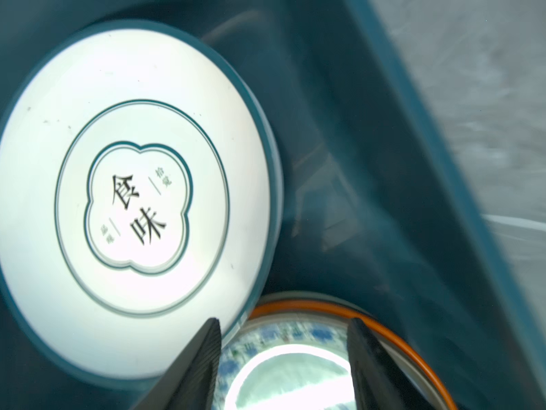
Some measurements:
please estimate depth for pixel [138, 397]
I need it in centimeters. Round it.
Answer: approx. 18 cm
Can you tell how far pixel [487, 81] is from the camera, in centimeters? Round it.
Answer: approx. 13 cm
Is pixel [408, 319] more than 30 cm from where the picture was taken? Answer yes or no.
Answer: no
